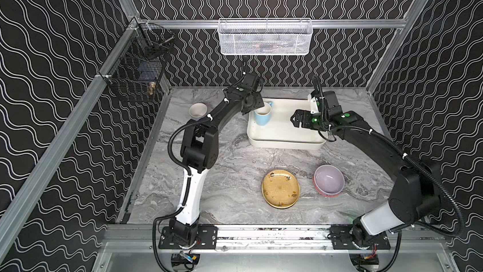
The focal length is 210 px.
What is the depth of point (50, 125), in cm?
55.8
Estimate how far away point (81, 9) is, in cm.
65.6
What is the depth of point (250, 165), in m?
0.935
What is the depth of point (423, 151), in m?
0.856
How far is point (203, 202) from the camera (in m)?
0.841
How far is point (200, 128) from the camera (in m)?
0.605
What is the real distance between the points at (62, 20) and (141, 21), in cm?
37.0
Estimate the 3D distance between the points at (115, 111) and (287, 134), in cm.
72.8
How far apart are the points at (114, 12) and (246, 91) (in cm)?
60.5
